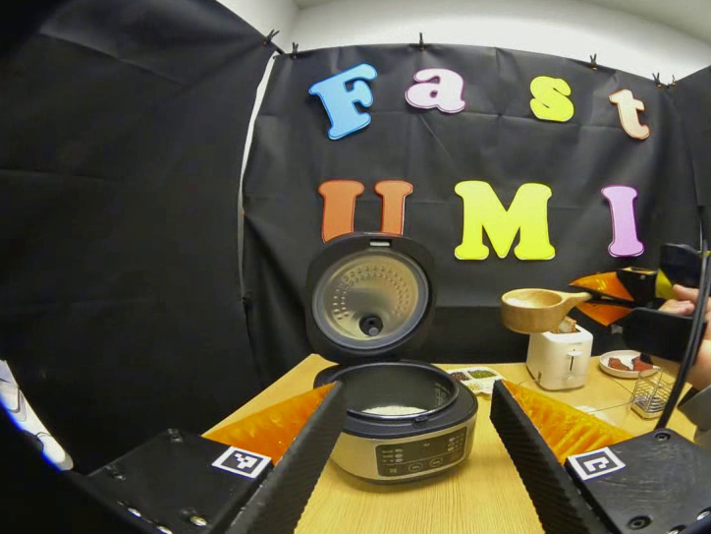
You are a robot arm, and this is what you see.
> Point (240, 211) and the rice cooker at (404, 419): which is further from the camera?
point (240, 211)
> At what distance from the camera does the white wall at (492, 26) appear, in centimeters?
approx. 88.7 centimeters
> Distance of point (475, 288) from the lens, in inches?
approx. 36.0 inches
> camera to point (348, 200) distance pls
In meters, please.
approx. 0.987 meters
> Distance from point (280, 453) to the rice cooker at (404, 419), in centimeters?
approx. 29.9 centimeters
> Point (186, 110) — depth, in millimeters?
approx. 747 millimeters
